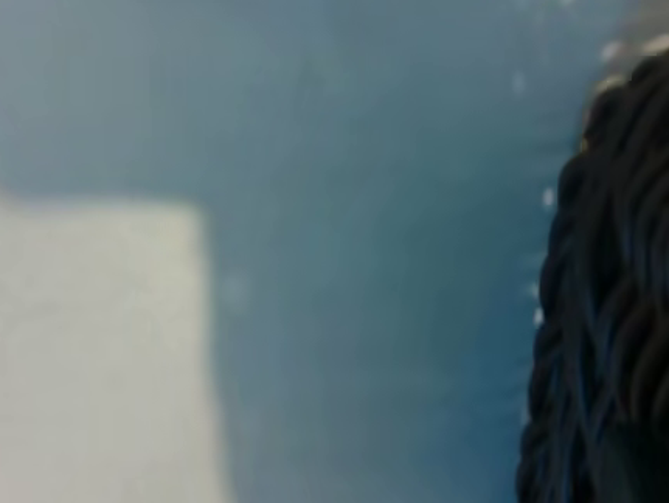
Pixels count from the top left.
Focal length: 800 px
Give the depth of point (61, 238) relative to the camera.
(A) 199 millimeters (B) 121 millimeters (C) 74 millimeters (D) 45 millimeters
(B) 121 millimeters
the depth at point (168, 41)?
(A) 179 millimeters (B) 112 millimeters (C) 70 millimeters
(B) 112 millimeters
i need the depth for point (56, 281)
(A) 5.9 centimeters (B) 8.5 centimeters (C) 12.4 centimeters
(C) 12.4 centimeters
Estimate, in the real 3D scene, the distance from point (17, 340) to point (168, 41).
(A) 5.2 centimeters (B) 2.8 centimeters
(A) 5.2 centimeters
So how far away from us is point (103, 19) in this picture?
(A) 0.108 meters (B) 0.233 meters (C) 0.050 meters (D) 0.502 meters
(A) 0.108 meters
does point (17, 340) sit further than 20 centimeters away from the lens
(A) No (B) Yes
(A) No
